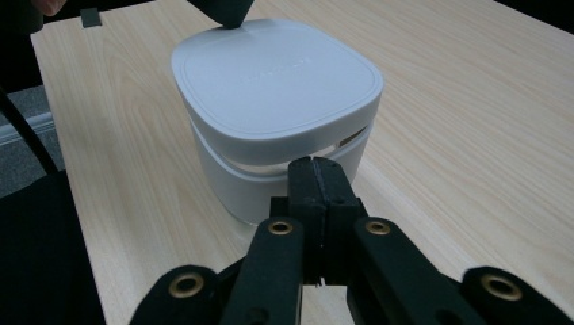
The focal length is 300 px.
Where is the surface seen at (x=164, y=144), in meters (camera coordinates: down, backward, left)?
(-0.015, -0.245, 0.102)

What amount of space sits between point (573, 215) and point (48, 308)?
0.408m

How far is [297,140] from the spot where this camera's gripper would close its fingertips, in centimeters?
1.6

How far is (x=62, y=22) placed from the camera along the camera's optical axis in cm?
35.6

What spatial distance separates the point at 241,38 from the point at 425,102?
222mm

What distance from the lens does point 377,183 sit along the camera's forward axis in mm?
230

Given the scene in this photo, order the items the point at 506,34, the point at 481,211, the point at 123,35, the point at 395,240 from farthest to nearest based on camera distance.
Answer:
the point at 506,34
the point at 123,35
the point at 481,211
the point at 395,240

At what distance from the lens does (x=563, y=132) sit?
275 millimetres

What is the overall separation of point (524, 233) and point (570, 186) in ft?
0.238

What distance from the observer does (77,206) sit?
0.682 feet

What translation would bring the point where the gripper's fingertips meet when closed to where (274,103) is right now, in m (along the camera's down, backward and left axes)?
(-0.029, 0.000, 0.014)

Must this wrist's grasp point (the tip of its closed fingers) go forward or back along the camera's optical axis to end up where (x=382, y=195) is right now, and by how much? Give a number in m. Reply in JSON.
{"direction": "forward", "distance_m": 0.111}

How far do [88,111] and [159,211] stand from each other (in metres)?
0.134

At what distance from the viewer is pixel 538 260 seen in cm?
19.6

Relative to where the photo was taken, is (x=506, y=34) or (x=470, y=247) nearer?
(x=470, y=247)

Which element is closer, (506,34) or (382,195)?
(382,195)

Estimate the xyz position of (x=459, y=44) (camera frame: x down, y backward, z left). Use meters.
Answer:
(-0.148, -0.365, -0.216)

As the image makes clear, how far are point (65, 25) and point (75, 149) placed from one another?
0.216 meters

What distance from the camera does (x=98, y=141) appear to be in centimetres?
24.4

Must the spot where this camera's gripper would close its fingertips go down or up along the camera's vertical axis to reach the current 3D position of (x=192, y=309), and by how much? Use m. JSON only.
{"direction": "down", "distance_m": 0.019}

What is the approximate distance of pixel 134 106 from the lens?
27.1 cm

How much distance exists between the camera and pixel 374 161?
0.243 metres

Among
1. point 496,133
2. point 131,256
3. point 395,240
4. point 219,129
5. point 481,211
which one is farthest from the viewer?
point 496,133

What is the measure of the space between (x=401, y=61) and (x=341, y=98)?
26.2 centimetres

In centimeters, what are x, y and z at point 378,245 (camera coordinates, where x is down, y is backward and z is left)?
(1.8, -6.4, -2.0)

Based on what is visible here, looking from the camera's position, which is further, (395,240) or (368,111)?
(368,111)

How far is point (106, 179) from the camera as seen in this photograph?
0.222 meters
